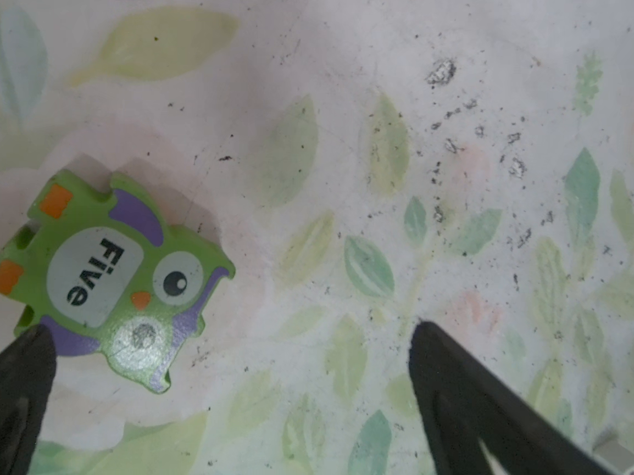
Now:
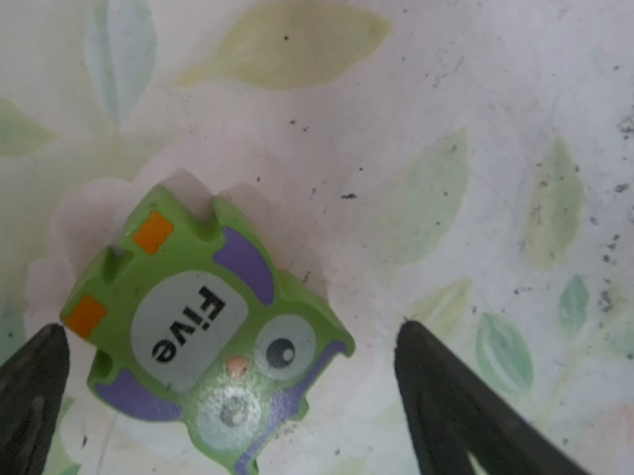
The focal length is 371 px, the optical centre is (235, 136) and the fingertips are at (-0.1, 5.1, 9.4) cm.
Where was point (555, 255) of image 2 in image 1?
[395, 183]
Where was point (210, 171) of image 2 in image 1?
[106, 152]
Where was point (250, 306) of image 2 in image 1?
[144, 249]
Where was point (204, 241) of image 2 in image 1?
[100, 202]
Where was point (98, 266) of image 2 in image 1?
[14, 238]
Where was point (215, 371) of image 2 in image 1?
[122, 306]
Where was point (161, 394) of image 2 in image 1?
[79, 331]
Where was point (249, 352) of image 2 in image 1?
[149, 287]
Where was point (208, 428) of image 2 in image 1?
[123, 353]
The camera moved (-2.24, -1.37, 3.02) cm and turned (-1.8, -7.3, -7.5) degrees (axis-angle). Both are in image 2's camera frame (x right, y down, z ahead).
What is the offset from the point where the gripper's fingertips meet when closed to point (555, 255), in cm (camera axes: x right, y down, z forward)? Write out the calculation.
In image 1: (395, 183)
Lens distortion: small
Corrected for the turn = (395, 183) rotated by (1.8, 7.3, 7.5) degrees = (446, 199)
Shift in x = 446 - 555 = -109 px
Pixels from centre = 446 - 235 = 211 px
Depth = (focal length * move right - pixels from centre * move ahead) / shift = (371 * (-2.24) - 211 * 3.02) / (-109) = (-831.04 - 637.22) / (-109) = -1468.26 / (-109) = 13.5 cm
Right of the camera ≈ 11.7 cm
Down from the camera ≈ 4.1 cm
Offset = (right, down, depth) - fingertips = (11.7, 4.1, 13.5) - (-0.1, 5.1, 9.4) = (11.8, -1.0, 4.1) cm
Would closing now pinch that exact spot? no
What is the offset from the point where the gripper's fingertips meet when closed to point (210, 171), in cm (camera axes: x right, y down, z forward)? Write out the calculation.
In image 1: (106, 152)
Lens distortion: small
Corrected for the turn = (106, 152) rotated by (1.8, 7.3, 7.5) degrees = (157, 127)
Shift in x = 157 - 210 = -53 px
Pixels from centre = 157 - 235 = -78 px
Depth = (focal length * move right - pixels from centre * move ahead) / shift = (371 * (-2.24) - (-78) * 3.02) / (-53) = (-831.04 - (-235.56)) / (-53) = -595.48 / (-53) = 11.2 cm
Right of the camera = (x - centre x) * depth / focal length = (210 - 235) * 11.2 / 371 = -0.8 cm
Down from the camera = (y - centre y) * depth / focal length = (171 - 136) * 11.2 / 371 = 1.1 cm
Offset = (right, down, depth) - fingertips = (-0.8, 1.1, 11.2) - (-0.1, 5.1, 9.4) = (-0.7, -4.0, 1.8) cm
Would closing now pinch that exact spot? no
